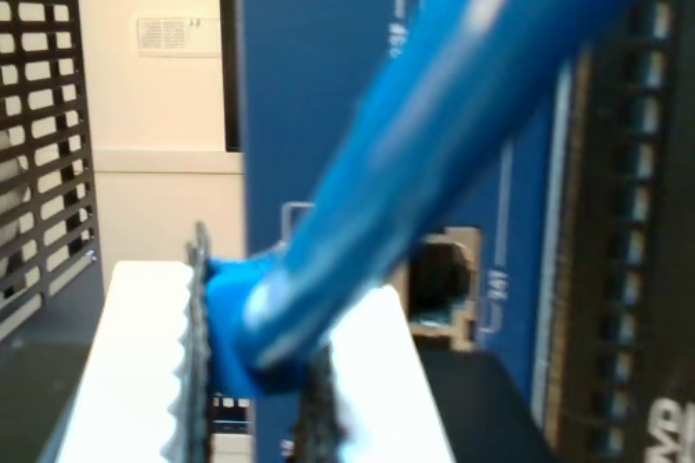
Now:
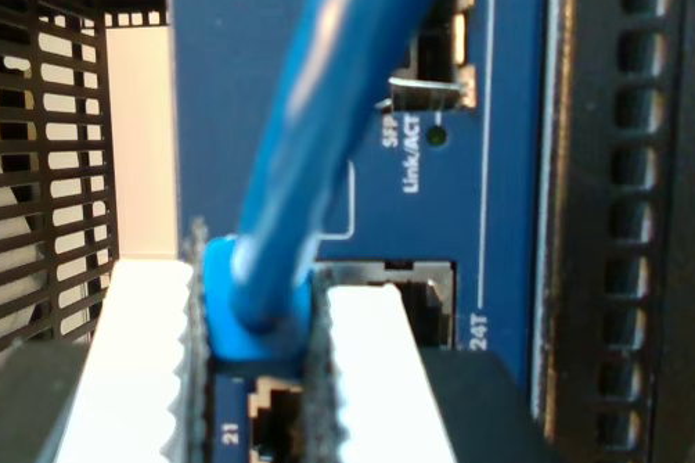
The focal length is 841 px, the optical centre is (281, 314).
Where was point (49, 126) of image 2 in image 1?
[24, 37]
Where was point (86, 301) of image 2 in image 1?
[65, 212]
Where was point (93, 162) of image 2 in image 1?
[66, 71]
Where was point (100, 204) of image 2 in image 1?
[73, 114]
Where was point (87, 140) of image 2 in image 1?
[61, 48]
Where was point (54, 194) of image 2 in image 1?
[32, 106]
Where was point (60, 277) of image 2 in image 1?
[40, 190]
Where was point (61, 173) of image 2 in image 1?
[38, 84]
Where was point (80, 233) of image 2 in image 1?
[57, 144]
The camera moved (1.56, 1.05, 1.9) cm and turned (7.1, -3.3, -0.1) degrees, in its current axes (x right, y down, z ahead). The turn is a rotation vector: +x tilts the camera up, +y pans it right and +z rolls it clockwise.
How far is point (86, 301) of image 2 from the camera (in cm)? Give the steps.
Match in image 1: (65, 212)
Lens distortion: small
Without the rotation = (65, 212) rotated by (-7.1, 3.3, 0.1) degrees = (117, 317)
Shift in x = 117 − 86 = 31 px
Pixels from centre = 117 − 281 = -164 px
Depth = (focal length × move right − pixels from centre × move ahead) ÷ shift = (841 × 1.56 − (-164) × 1.9) ÷ 31 = (1311.96 − (-311.6)) ÷ 31 = 1623.56 ÷ 31 = 52.4 cm
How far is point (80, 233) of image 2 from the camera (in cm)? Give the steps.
Match in image 1: (57, 144)
Lens distortion: small
Without the rotation = (57, 144) rotated by (-7.1, 3.3, 0.1) degrees = (112, 252)
Shift in x = 112 − 80 = 32 px
Pixels from centre = 112 − 281 = -169 px
Depth = (focal length × move right − pixels from centre × move ahead) ÷ shift = (841 × 1.56 − (-169) × 1.9) ÷ 32 = (1311.96 − (-321.1)) ÷ 32 = 1633.06 ÷ 32 = 51.0 cm
